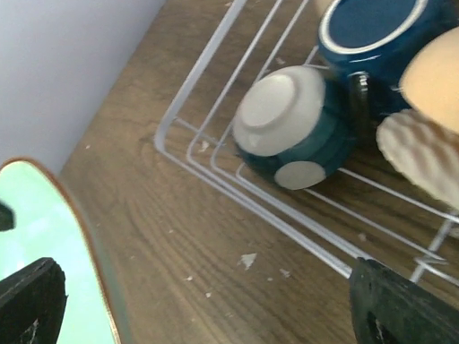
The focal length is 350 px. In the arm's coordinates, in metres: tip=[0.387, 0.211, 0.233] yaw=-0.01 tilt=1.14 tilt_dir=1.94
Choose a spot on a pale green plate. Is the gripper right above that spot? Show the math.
Pale green plate: pixel (48, 229)
Where the gripper would land: (405, 336)
Offset right in the image ≈ -0.141 m
Offset up in the image ≈ 0.053 m
Image right, in the arm's axes = (cos(yaw), sin(yaw)) = (cos(-0.01), sin(-0.01)) = (1.000, -0.010)
Image up, in the arm's axes = (-sin(yaw), cos(yaw)) = (0.010, 1.000)
Move = offset right * image right + offset up * image up = -0.141 * (1.000, -0.010) + 0.053 * (0.010, 1.000) = (-0.140, 0.054) m
Target = tip + move = (0.387, 0.211) + (-0.140, 0.054) = (0.247, 0.265) m
Distance to move = sqrt((-0.140)^2 + 0.054^2) = 0.150 m
Lined up (within 0.02 m)? 0.150 >= 0.02, so no
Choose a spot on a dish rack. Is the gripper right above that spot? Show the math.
Dish rack: pixel (204, 150)
Where the gripper would land: (405, 336)
Offset right in the image ≈ -0.177 m
Offset up in the image ≈ 0.223 m
Image right, in the arm's axes = (cos(yaw), sin(yaw)) = (cos(-0.01), sin(-0.01)) = (1.000, -0.010)
Image up, in the arm's axes = (-sin(yaw), cos(yaw)) = (0.010, 1.000)
Move = offset right * image right + offset up * image up = -0.177 * (1.000, -0.010) + 0.223 * (0.010, 1.000) = (-0.175, 0.225) m
Target = tip + move = (0.387, 0.211) + (-0.175, 0.225) = (0.212, 0.436) m
Distance to move = sqrt((-0.175)^2 + 0.225^2) = 0.285 m
Lined up (within 0.02 m)? 0.285 >= 0.02, so no
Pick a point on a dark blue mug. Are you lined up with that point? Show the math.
Dark blue mug: pixel (397, 9)
Where the gripper would land: (405, 336)
Offset right in the image ≈ 0.070 m (measured parallel to the ground, though from here the point appears left of the landing spot)
Offset up in the image ≈ 0.176 m
Image right, in the arm's axes = (cos(yaw), sin(yaw)) = (cos(-0.01), sin(-0.01)) = (1.000, -0.010)
Image up, in the arm's axes = (-sin(yaw), cos(yaw)) = (0.010, 1.000)
Move = offset right * image right + offset up * image up = 0.070 * (1.000, -0.010) + 0.176 * (0.010, 1.000) = (0.072, 0.175) m
Target = tip + move = (0.387, 0.211) + (0.072, 0.175) = (0.459, 0.386) m
Distance to move = sqrt(0.072^2 + 0.175^2) = 0.189 m
Lined up (within 0.02 m)? 0.189 >= 0.02, so no
